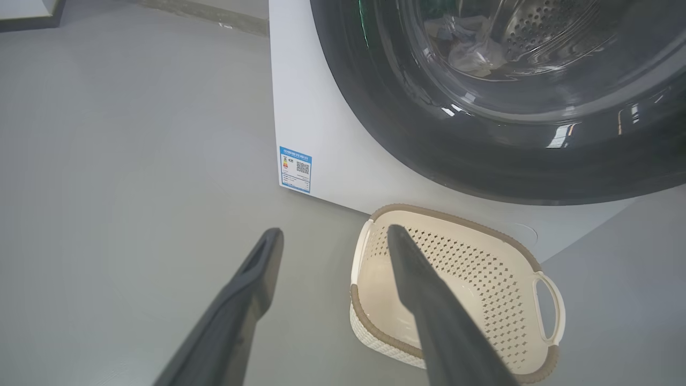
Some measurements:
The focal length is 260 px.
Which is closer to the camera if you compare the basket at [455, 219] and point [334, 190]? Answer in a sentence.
I'd say the basket at [455, 219].
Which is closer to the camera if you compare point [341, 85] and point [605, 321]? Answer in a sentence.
I'd say point [341, 85].
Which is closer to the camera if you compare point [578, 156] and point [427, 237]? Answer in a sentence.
I'd say point [578, 156].
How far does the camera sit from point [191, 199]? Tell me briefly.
53.6 cm from the camera.
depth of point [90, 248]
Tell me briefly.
Maybe 44.3 cm.
